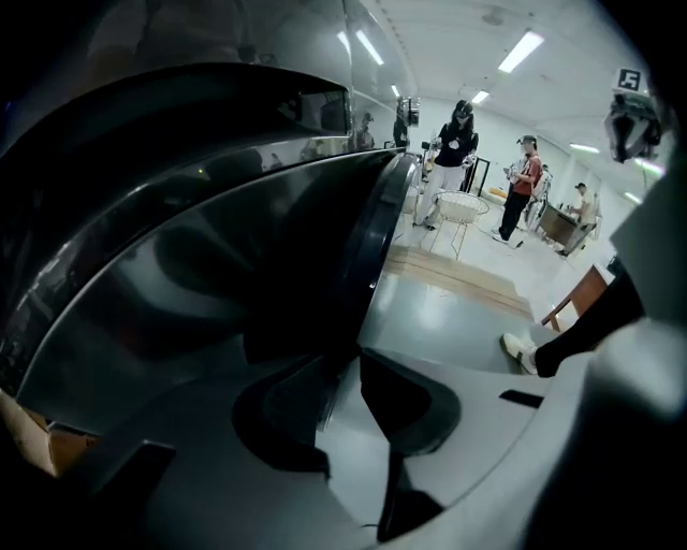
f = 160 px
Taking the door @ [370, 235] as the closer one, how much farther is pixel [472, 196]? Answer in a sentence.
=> That's about 1.072 m.
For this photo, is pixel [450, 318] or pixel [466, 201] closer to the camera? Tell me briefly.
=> Closer: pixel [450, 318]
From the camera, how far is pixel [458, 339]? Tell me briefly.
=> About 0.660 m.
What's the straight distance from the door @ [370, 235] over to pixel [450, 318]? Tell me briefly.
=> Straight line: 0.906 m.
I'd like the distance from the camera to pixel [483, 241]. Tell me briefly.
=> Maybe 1.842 m.
